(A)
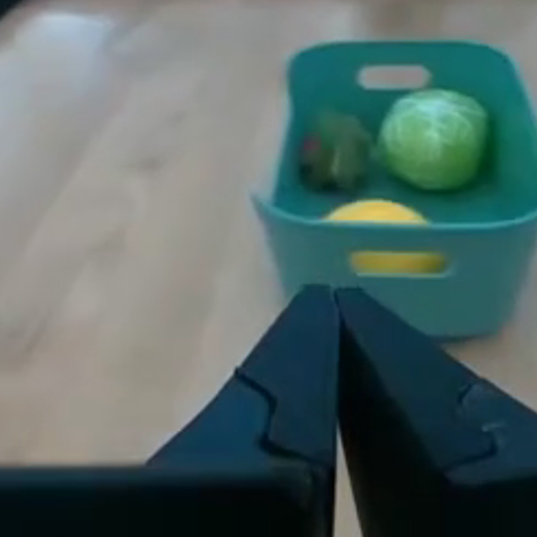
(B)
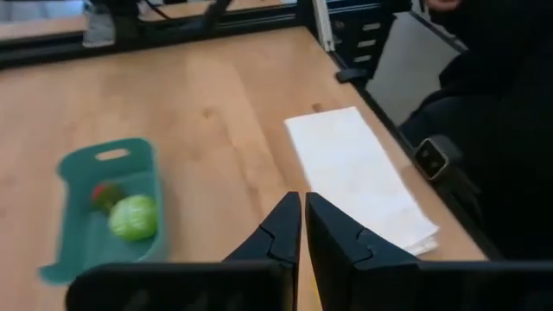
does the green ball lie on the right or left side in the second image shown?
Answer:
Left
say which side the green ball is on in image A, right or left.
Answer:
Right
